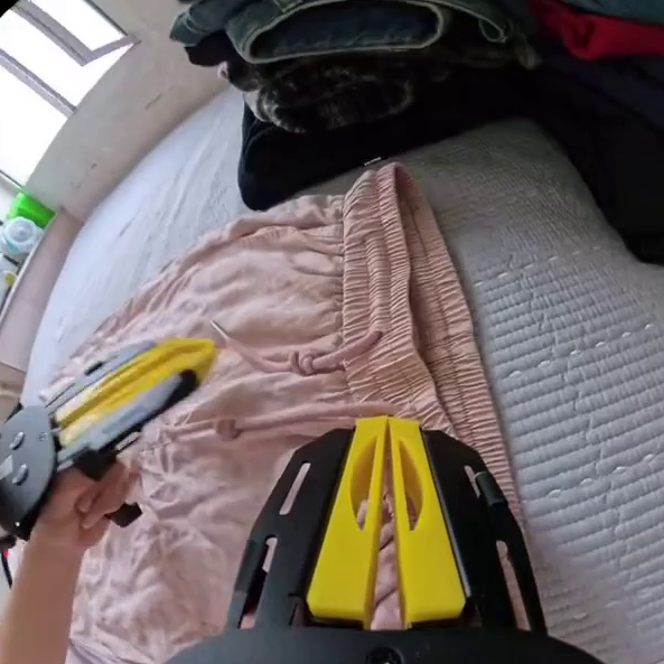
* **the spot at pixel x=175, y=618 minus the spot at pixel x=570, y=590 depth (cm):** 9
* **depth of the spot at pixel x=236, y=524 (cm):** 18
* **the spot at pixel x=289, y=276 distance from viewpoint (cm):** 25
